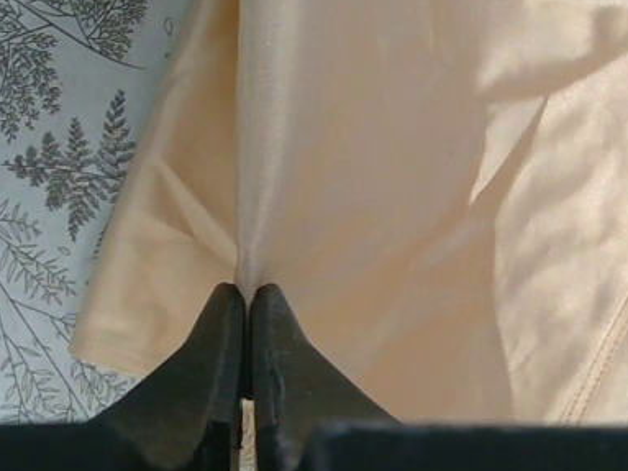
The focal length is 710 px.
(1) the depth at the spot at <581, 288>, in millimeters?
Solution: 294 millimeters
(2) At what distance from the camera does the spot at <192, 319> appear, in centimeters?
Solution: 27.7 centimeters
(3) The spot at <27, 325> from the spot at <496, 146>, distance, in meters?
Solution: 0.198 meters
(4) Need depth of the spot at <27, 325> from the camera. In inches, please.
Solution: 10.7 inches
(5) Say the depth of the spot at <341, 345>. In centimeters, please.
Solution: 26.4 centimeters
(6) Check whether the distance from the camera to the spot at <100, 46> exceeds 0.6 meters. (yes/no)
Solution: no
